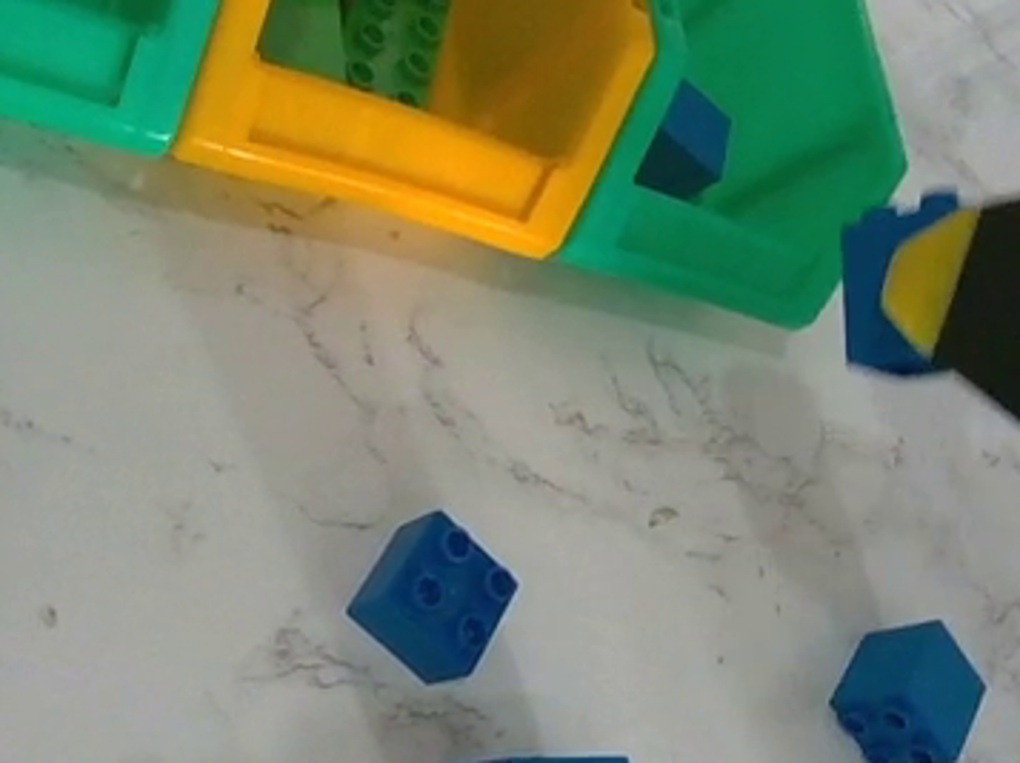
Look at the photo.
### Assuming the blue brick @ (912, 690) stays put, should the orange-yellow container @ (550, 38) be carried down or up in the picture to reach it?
Down.

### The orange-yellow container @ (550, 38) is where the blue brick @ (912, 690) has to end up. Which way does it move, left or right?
Left.

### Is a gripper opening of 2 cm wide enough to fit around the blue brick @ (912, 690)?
No.

